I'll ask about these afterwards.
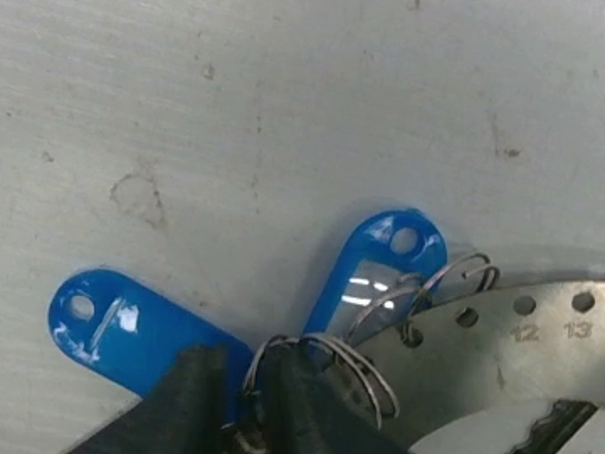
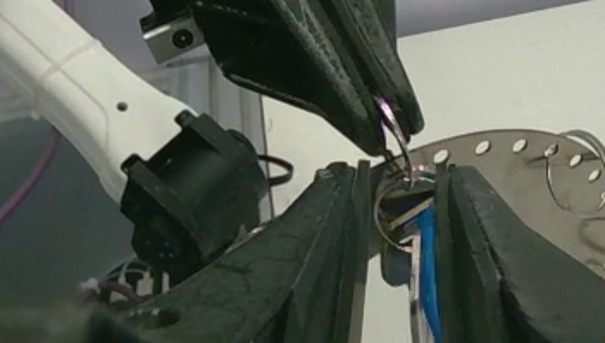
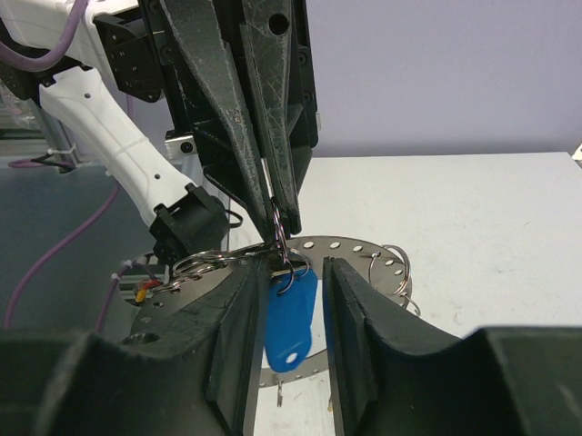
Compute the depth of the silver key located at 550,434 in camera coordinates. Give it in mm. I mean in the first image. 166 mm
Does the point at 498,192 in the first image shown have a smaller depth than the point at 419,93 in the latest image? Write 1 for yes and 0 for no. 1
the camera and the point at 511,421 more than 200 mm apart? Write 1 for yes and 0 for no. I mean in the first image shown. 0
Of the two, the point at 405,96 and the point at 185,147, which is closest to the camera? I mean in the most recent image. the point at 185,147
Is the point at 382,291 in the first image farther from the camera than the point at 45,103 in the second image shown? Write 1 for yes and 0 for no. 0
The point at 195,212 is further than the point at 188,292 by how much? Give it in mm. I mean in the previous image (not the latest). 396 mm
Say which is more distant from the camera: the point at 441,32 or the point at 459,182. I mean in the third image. the point at 459,182
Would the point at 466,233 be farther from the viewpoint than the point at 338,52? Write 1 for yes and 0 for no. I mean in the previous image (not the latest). 0
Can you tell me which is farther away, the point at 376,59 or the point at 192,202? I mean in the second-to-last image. the point at 192,202
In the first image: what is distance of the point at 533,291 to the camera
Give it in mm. 145 mm
